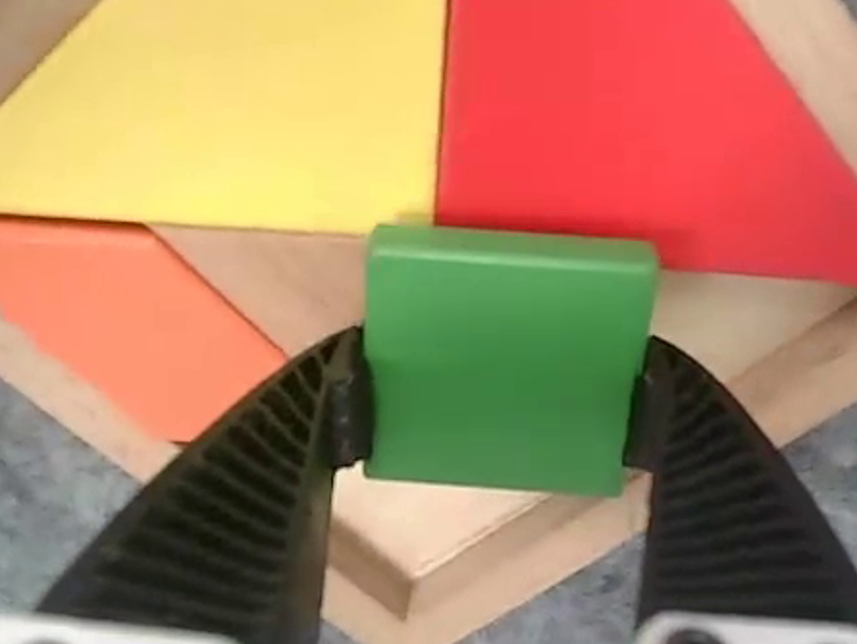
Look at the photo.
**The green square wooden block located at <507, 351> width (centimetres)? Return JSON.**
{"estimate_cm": 4.0}

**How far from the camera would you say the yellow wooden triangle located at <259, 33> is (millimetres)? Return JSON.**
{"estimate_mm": 120}

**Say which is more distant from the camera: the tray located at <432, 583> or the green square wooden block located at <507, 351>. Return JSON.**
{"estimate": "tray"}

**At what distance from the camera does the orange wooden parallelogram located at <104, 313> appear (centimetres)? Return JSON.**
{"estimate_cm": 13.8}

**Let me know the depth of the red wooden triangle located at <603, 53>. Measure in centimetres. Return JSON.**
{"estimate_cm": 11.9}

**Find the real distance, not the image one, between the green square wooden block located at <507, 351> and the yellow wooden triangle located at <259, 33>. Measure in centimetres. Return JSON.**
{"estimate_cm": 5.7}

